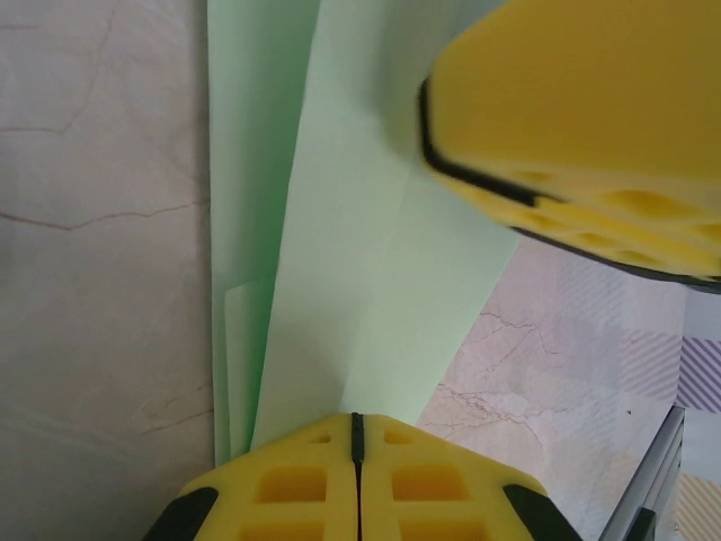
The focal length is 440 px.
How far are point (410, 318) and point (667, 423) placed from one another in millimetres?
500

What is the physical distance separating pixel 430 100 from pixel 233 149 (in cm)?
3.1

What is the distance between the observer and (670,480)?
49.3 centimetres

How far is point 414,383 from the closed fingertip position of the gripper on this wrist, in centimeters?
2.4

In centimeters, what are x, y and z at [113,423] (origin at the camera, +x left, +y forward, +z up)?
(3.4, 6.3, -2.2)

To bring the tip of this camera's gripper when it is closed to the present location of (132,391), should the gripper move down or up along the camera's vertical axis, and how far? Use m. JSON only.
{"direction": "up", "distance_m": 0.018}

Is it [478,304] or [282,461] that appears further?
[478,304]

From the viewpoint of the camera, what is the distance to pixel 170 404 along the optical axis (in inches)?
2.70

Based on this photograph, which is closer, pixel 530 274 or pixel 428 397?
pixel 428 397

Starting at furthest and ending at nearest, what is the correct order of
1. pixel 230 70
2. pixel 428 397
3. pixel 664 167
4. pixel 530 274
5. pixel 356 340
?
pixel 530 274 > pixel 428 397 > pixel 356 340 > pixel 230 70 > pixel 664 167

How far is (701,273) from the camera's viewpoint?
83 millimetres

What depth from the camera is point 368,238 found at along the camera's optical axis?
0.090m

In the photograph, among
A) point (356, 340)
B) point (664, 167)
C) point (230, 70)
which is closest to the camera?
point (664, 167)

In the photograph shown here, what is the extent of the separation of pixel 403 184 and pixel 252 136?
3.6 cm

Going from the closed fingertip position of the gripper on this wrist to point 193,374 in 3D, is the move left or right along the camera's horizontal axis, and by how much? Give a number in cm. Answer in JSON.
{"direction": "left", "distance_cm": 2.7}

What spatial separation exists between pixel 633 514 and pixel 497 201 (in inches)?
15.98

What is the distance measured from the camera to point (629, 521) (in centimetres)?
35.1

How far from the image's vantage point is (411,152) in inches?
3.73

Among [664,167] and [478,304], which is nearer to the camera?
[664,167]

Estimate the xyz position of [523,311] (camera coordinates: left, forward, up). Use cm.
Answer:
(-6.2, 16.3, -1.5)

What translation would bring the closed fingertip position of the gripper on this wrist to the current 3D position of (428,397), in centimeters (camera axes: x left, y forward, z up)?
(-1.9, 2.3, 0.2)

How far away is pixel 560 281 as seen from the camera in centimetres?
18.7

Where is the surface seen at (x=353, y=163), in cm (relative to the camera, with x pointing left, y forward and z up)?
(0.0, 8.4, 2.1)

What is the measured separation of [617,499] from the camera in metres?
0.311

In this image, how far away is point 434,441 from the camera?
7.5cm

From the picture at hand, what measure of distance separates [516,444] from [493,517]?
128mm

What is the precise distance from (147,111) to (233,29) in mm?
19
